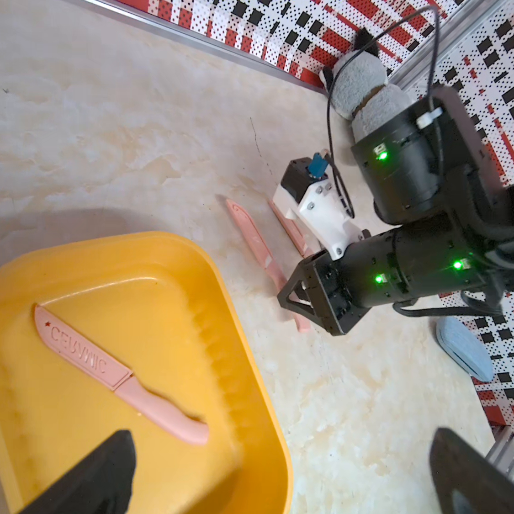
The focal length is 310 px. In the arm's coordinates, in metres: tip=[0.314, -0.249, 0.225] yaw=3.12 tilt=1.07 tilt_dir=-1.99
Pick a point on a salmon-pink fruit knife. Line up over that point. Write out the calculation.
Salmon-pink fruit knife: at (61, 337)
Going straight down, the gripper lands at: (128, 442)
Error right in the picture ≈ -0.064 m
Error up in the picture ≈ 0.069 m
Picture right, in the arm's axes = (cos(yaw), sin(yaw)) = (cos(3.12), sin(3.12)) = (-1.000, 0.022)
Picture up, in the arm's axes = (-sin(yaw), cos(yaw)) = (-0.022, -1.000)
Move = error right × picture right + error up × picture up = -0.064 × (-1.000, 0.022) + 0.069 × (-0.022, -1.000) = (0.062, -0.070) m
Target = tip + move = (0.314, -0.249) + (0.062, -0.070) = (0.376, -0.319) m
Distance to move = √(0.062² + (-0.070)²) = 0.094 m
Lined up already (within 0.02 m)? 0.094 ≥ 0.02, so no
